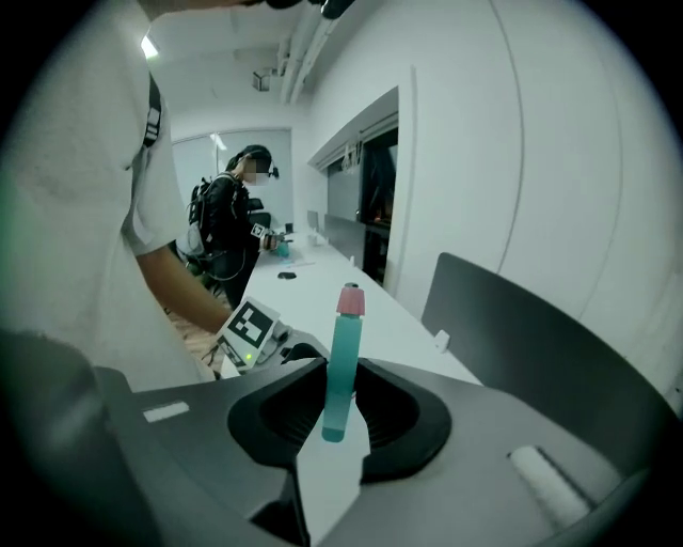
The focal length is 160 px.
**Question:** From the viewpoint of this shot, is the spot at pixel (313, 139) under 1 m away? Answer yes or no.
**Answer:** No

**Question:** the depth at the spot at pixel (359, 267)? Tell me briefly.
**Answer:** The camera is 0.88 m from the spot at pixel (359, 267).

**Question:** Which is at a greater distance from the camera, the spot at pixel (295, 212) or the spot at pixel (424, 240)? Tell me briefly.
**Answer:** The more distant is the spot at pixel (295, 212).

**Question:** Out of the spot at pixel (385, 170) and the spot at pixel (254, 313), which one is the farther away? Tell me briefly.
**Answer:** That would be the spot at pixel (385, 170).

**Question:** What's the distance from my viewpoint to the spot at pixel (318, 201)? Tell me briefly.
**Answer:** 2.76 m from the camera.

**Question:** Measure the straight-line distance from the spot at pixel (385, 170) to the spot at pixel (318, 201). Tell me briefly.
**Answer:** Straight line: 1.66 m.

